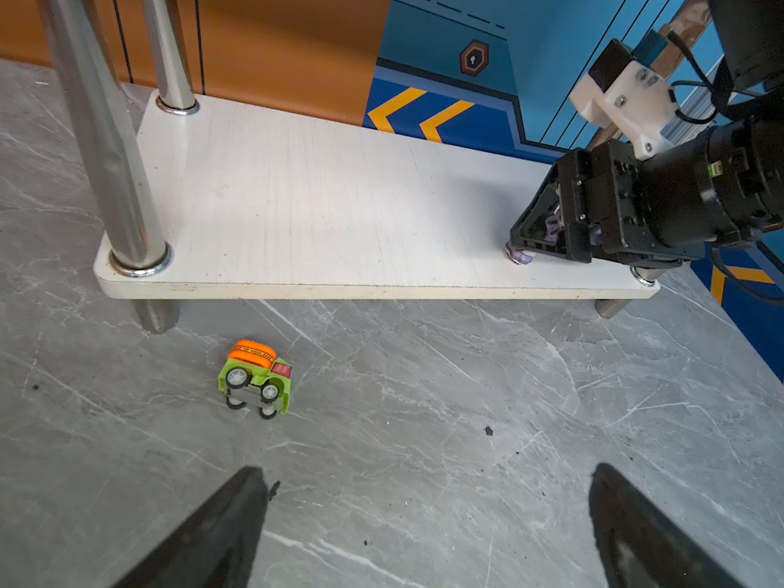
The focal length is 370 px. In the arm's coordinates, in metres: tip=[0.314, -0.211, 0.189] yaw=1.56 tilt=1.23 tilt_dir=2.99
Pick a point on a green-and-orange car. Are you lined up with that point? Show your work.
Green-and-orange car: pixel (256, 375)
Where the gripper would land if it went straight down: (313, 572)
Gap right in the image ~ -0.059 m
Gap up in the image ~ 0.093 m
Image right, in the arm's axes = (cos(yaw), sin(yaw)) = (cos(1.56), sin(1.56)) = (0.011, 1.000)
Image up, in the arm's axes = (-sin(yaw), cos(yaw)) = (-1.000, 0.011)
Move = gap right * image right + gap up * image up = -0.059 * (0.011, 1.000) + 0.093 * (-1.000, 0.011) = (-0.094, -0.058) m
Target = tip + move = (0.314, -0.211) + (-0.094, -0.058) = (0.220, -0.269) m
Length of the move = sqrt((-0.094)**2 + (-0.058)**2) = 0.110 m
Lined up (within 0.02 m)? 0.110 >= 0.02, so no
